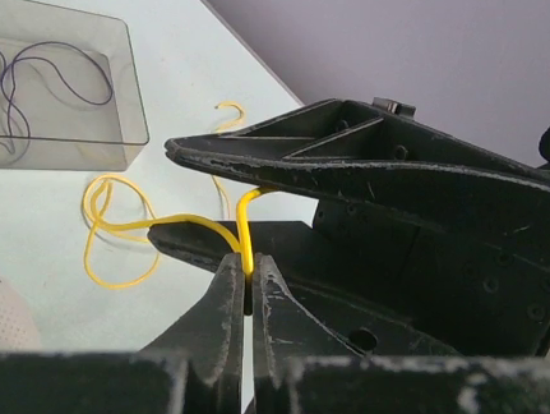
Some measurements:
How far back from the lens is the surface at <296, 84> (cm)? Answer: 80.7 centimeters
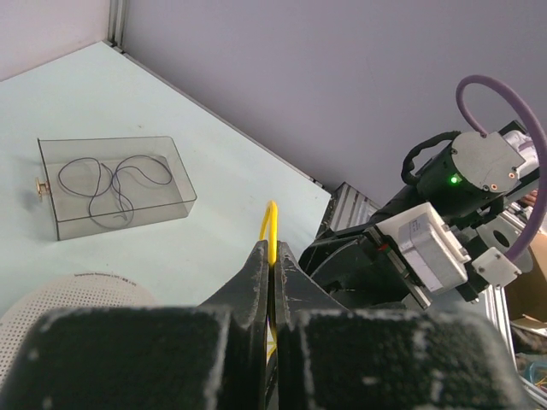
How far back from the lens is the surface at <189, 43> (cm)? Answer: 83.3 centimeters
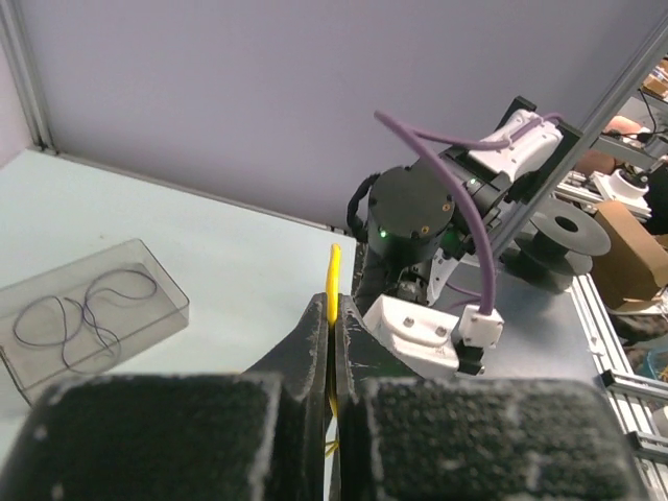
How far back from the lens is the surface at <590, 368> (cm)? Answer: 82.1 centimeters
